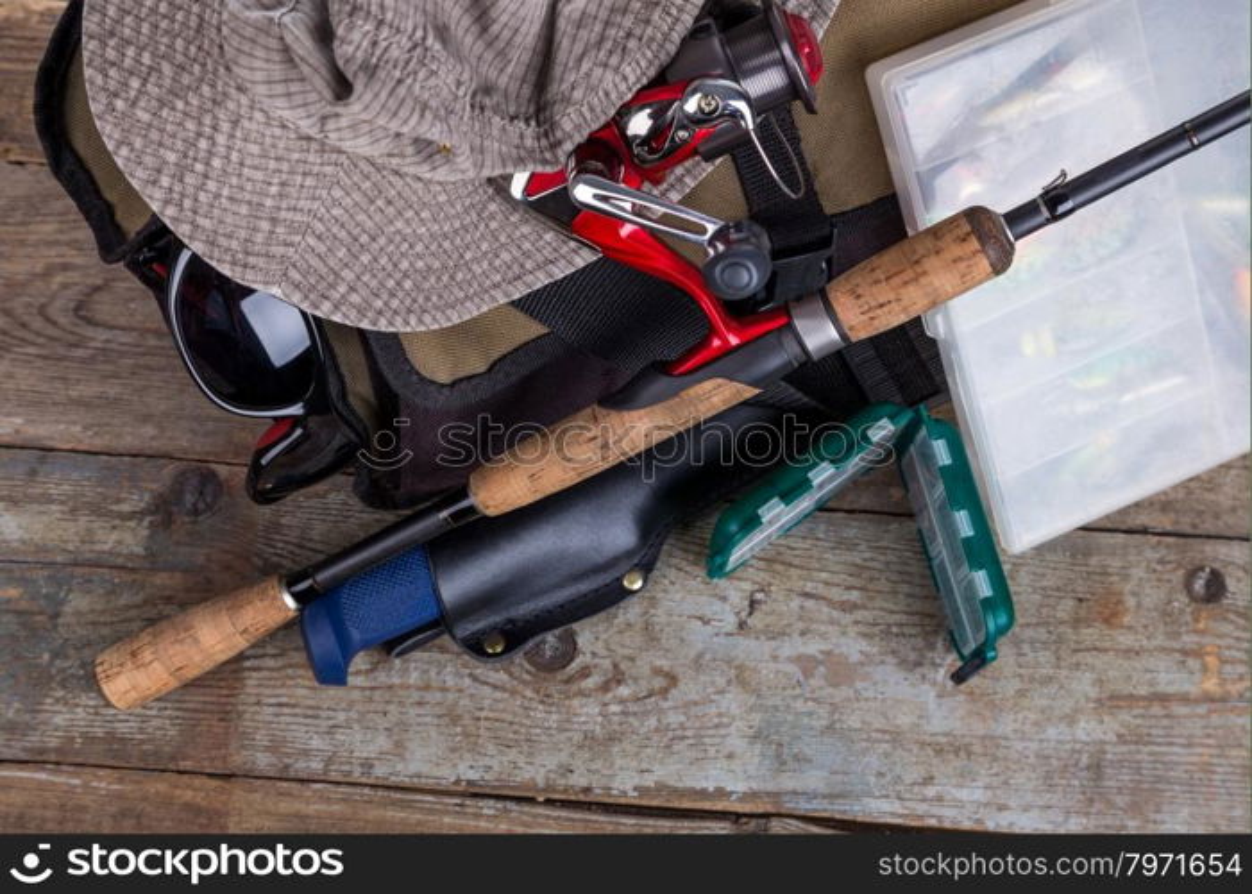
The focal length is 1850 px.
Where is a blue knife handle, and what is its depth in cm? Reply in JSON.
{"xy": [369, 614], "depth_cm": 74.8}
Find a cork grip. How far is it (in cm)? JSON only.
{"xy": [594, 444], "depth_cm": 68.5}
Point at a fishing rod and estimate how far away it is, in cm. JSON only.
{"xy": [651, 404], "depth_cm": 66.5}
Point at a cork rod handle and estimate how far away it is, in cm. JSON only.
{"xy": [190, 644], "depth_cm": 74.2}
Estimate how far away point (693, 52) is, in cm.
61.9
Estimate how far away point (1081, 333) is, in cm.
74.4
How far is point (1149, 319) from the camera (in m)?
0.75
